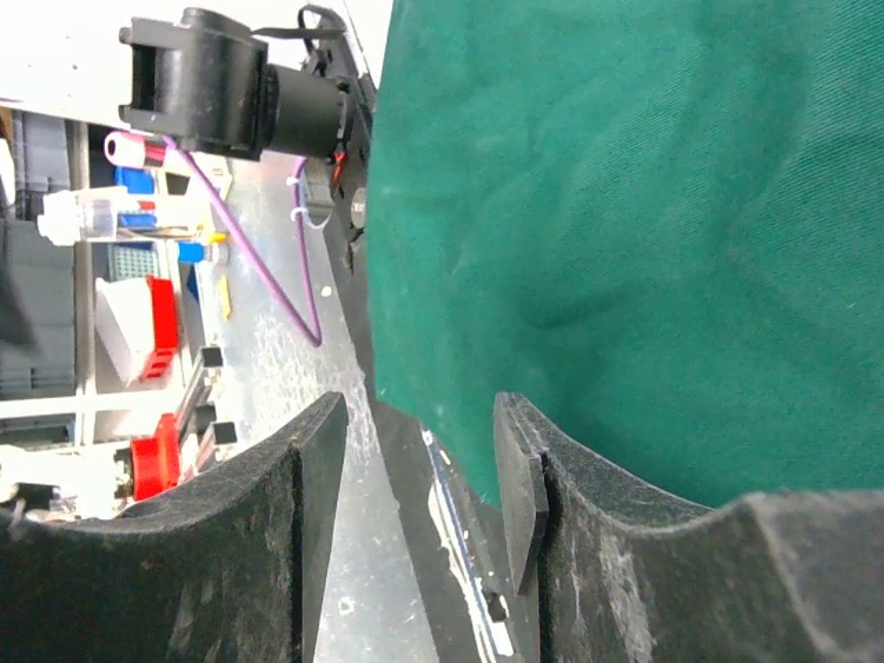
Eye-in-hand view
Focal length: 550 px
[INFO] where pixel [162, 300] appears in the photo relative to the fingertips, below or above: above
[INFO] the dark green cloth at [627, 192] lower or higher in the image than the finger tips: higher
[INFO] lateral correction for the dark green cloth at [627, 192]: right
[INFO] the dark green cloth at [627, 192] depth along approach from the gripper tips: 49 millimetres
